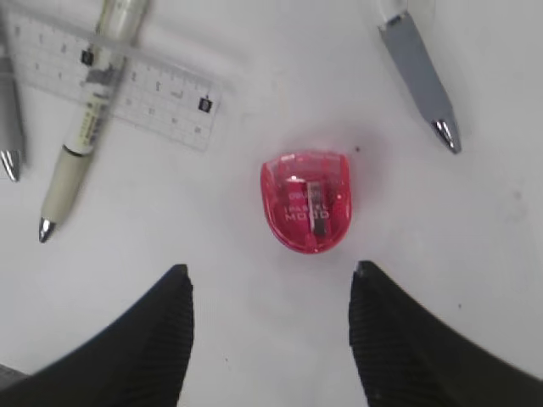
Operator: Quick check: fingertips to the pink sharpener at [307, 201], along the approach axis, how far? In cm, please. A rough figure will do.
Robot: Around 5 cm
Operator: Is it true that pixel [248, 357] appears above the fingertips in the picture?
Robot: No
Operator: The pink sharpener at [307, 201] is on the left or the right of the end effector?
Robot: Right
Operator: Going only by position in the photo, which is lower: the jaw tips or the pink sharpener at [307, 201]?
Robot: The jaw tips
